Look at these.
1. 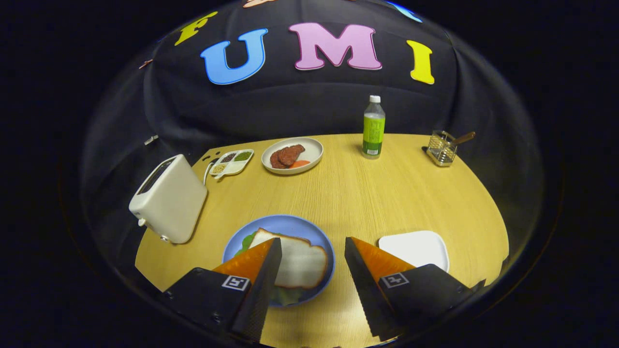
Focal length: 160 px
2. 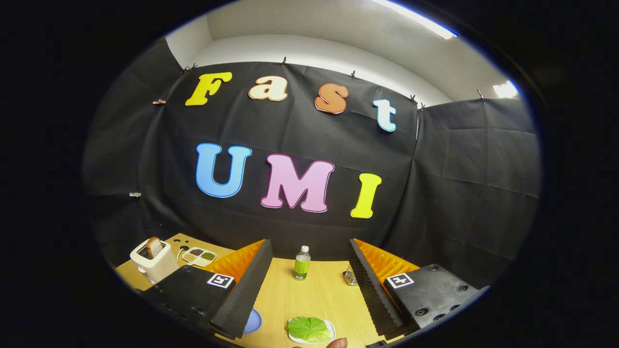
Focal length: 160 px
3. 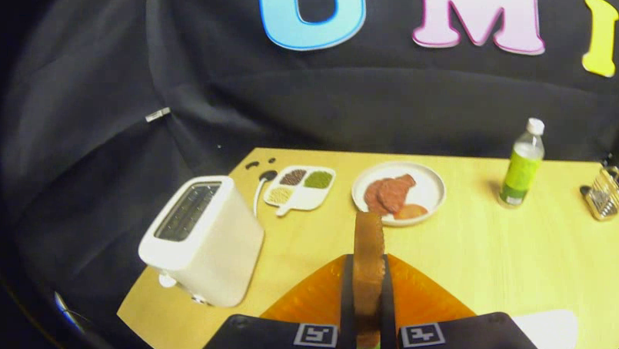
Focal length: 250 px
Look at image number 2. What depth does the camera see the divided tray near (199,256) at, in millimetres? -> Measured from the camera, the divided tray near (199,256) is 525mm away.
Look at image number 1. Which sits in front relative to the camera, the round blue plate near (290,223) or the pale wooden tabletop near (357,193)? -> Depth-wise, of the round blue plate near (290,223) and the pale wooden tabletop near (357,193), the nearer is the round blue plate.
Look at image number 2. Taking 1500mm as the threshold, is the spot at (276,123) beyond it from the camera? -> no
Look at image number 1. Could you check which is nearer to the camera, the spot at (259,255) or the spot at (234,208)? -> Between the spot at (234,208) and the spot at (259,255), the nearer to the camera turns out to be the spot at (259,255).
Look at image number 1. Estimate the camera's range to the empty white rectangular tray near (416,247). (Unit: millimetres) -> The empty white rectangular tray near (416,247) is at a depth of 228mm.
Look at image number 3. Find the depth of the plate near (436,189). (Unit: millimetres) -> The range from the camera to the plate near (436,189) is 501mm.
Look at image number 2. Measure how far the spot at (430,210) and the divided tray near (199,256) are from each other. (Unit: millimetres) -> The distance separating the spot at (430,210) and the divided tray near (199,256) is roughly 1294mm.
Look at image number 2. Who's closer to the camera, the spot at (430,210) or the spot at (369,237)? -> Measured from the camera, the closer of the spot at (430,210) and the spot at (369,237) is the spot at (430,210).
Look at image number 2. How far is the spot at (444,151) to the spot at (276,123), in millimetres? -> Going straight from the spot at (444,151) to the spot at (276,123) covers 1032mm.
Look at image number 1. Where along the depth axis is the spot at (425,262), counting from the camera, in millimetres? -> The z-distance from the camera to the spot at (425,262) is 196mm.
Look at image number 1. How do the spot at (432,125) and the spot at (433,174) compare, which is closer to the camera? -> Of the spot at (432,125) and the spot at (433,174), nearest the camera position is the spot at (433,174).
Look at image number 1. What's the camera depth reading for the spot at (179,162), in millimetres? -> From where the picture was taken, the spot at (179,162) is about 279mm away.
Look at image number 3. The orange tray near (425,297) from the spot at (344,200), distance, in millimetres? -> Between the orange tray near (425,297) and the spot at (344,200), the distance is 468mm.
